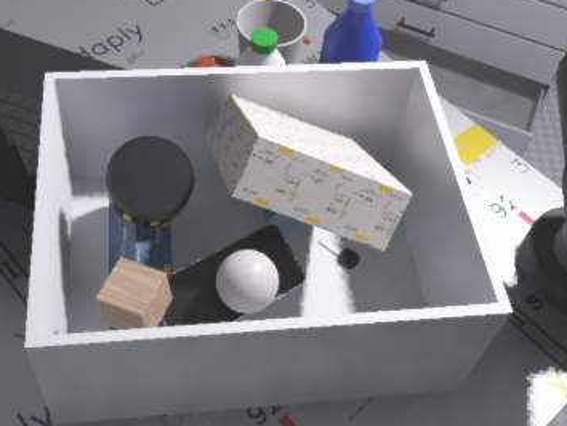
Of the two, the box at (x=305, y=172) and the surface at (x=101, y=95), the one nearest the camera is the box at (x=305, y=172).
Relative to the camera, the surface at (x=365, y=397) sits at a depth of 79.0cm.
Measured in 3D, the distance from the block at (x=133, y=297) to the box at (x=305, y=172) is 18.3cm.
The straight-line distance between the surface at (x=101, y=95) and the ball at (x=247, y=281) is 26.6cm.
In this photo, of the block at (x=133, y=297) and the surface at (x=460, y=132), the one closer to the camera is the block at (x=133, y=297).
